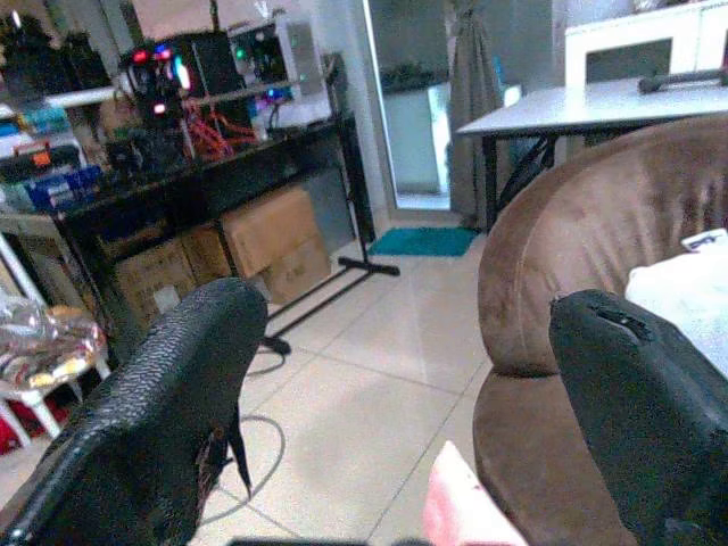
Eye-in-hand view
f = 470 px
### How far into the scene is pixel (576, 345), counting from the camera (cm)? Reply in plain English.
Pixel (576, 345) has a depth from the camera of 8.7 cm.

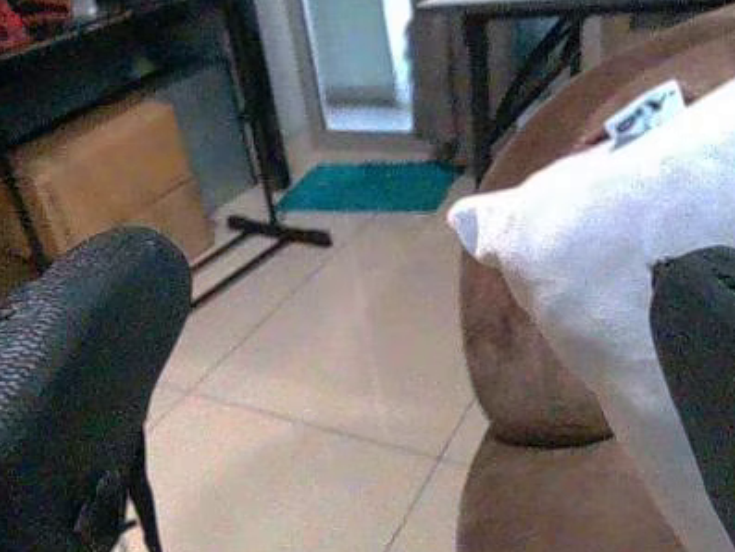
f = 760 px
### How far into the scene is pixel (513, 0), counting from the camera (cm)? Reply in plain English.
Pixel (513, 0) has a depth from the camera of 99.7 cm.

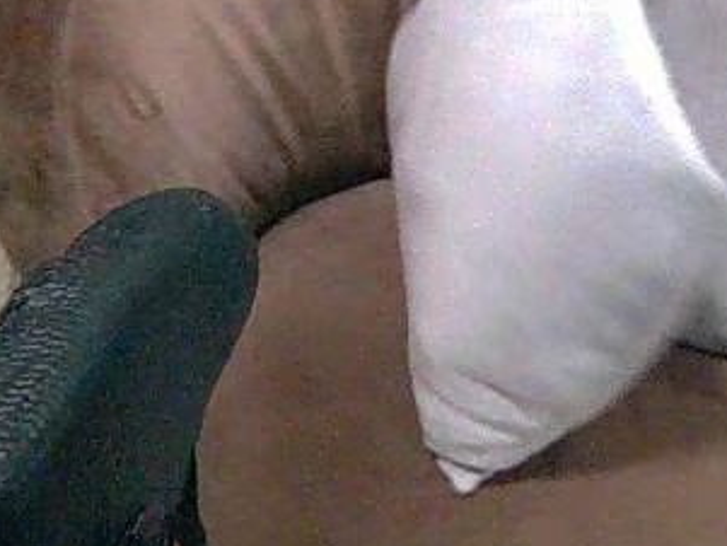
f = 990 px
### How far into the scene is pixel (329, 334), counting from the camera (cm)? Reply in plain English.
Pixel (329, 334) has a depth from the camera of 72.5 cm.

